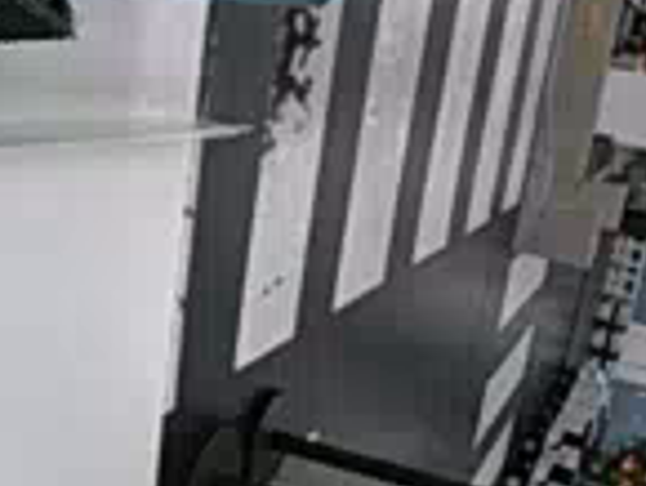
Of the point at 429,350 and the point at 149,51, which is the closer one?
the point at 149,51

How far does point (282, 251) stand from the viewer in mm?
2880

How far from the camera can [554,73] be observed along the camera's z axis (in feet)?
21.462

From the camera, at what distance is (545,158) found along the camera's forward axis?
6728 mm

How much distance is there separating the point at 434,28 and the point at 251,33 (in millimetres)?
1518

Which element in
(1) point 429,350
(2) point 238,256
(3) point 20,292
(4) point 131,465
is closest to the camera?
(3) point 20,292

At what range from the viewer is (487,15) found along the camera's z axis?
450.6cm

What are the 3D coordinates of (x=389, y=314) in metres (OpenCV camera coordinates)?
(0.294, 0.308, 4.117)

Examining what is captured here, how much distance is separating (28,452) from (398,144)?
3.185 meters

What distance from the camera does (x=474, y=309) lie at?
587.3 cm

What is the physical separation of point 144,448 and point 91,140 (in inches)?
11.49

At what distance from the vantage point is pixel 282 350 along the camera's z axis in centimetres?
305.6

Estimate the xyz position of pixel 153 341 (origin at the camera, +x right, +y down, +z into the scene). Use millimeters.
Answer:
(-119, 72, 710)

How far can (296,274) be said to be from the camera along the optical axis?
9.904 ft

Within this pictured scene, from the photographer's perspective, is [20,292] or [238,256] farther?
[238,256]

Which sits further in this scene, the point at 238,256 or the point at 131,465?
the point at 238,256

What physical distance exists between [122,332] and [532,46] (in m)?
5.318

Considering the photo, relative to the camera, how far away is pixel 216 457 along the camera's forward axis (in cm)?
269.6

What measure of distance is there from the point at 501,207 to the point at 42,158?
5543 millimetres

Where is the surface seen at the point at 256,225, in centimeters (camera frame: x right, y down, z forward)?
(-17.4, -4.4, 269.0)

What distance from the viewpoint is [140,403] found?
2.336ft

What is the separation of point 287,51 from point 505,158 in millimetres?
3285

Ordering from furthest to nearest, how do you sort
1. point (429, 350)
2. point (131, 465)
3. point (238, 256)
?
point (429, 350) → point (238, 256) → point (131, 465)
